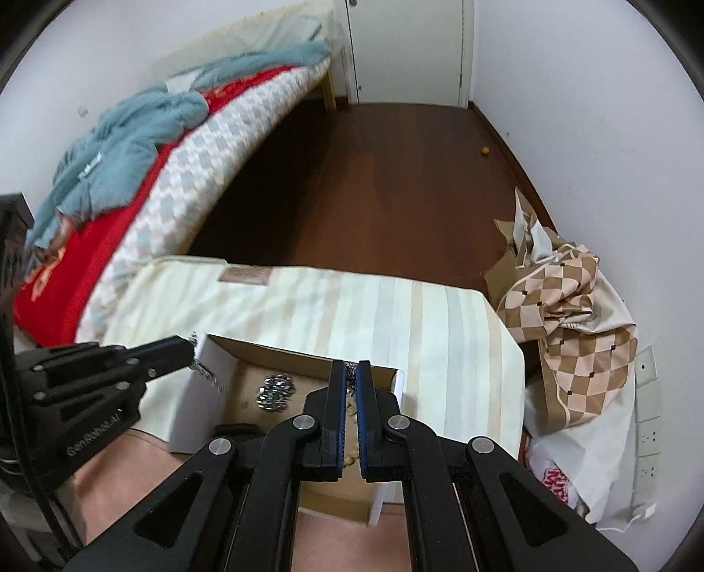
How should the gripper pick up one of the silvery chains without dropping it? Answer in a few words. Pinch it firmly and lift slowly.
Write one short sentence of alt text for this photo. A black robot gripper reaches over an open box in a room with a bed and a dark wooden floor.
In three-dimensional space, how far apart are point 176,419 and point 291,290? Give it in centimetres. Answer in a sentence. From point 176,419 to point 291,290 it is 19.4 cm.
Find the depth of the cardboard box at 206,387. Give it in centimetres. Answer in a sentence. The camera sees the cardboard box at 206,387 at a depth of 22.4 cm.
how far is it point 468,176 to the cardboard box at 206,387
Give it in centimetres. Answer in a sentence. The Euclidean distance from point 468,176 to the cardboard box at 206,387 measures 131.9 cm.
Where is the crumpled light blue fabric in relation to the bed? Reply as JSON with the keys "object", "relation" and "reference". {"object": "light blue fabric", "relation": "on", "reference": "bed"}
